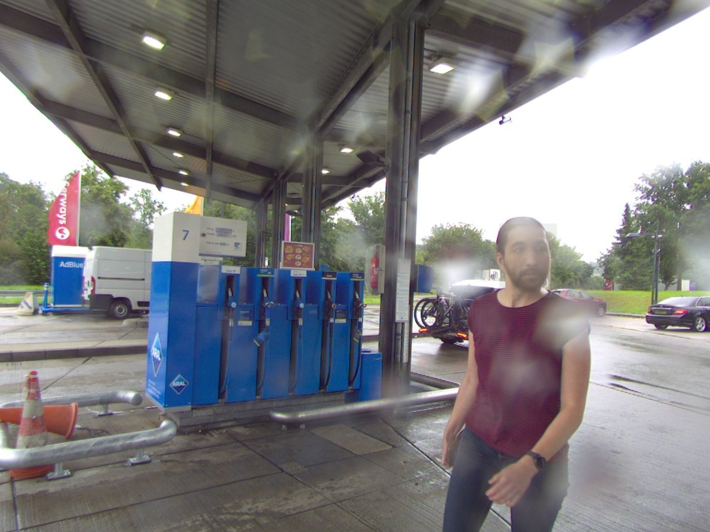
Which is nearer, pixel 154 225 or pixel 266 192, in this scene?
pixel 154 225

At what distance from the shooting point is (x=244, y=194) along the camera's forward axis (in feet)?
75.2

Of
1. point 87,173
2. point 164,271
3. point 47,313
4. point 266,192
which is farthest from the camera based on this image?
point 87,173

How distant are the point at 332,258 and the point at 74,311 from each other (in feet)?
131

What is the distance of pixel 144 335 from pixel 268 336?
1.25m

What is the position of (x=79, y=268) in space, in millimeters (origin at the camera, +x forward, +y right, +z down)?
(18126, -10592, 89)

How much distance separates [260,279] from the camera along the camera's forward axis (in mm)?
5058

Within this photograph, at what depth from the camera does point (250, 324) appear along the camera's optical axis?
4.96 metres

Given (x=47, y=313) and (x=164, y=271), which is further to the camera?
(x=47, y=313)

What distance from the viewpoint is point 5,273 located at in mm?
35650

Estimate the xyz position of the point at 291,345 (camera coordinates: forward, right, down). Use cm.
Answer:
(526, -69, 82)

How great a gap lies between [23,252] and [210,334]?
134ft

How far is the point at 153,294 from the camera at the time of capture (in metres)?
4.75

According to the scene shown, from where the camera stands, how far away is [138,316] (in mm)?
4403

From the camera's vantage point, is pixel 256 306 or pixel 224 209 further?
pixel 224 209

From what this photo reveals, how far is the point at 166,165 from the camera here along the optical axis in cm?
2034

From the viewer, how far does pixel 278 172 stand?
17.1m

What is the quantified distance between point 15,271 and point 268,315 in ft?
132

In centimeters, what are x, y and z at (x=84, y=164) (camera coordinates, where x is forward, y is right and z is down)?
(3966, -2265, -814)

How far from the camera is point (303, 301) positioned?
218 inches

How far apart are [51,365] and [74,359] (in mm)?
486

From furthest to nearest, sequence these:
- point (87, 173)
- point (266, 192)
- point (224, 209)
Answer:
point (224, 209)
point (87, 173)
point (266, 192)

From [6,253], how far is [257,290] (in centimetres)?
4035
